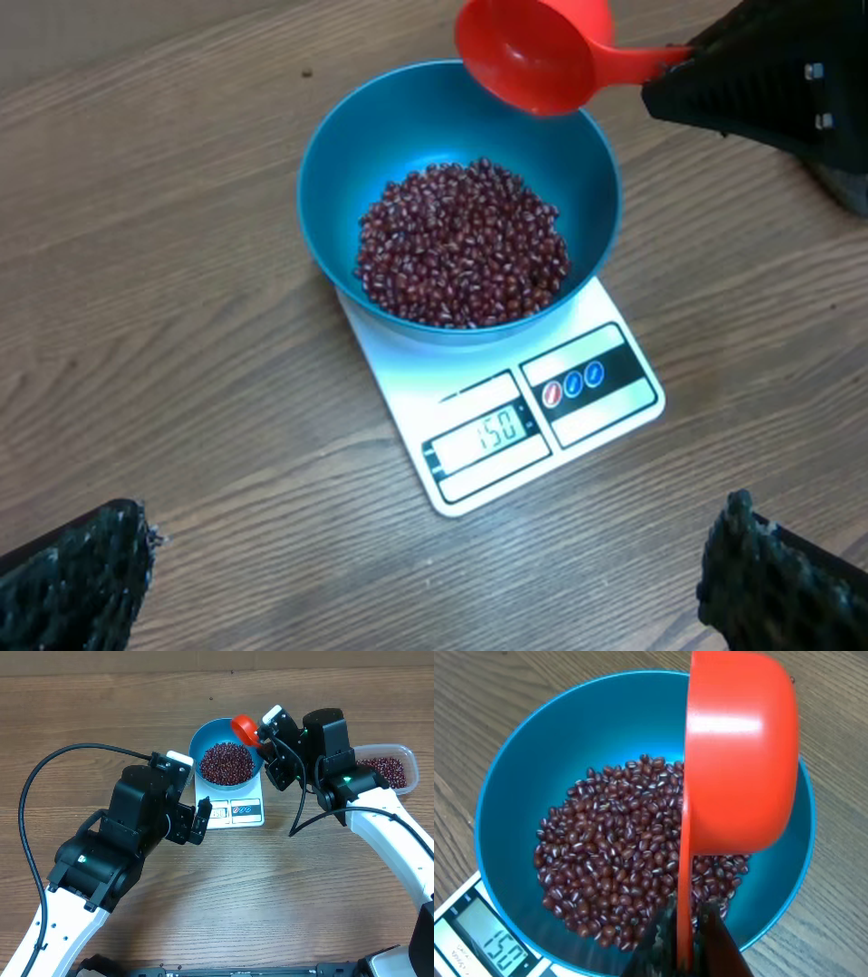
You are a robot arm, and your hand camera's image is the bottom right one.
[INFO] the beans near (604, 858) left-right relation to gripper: Left.
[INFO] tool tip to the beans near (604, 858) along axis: 4.4in.
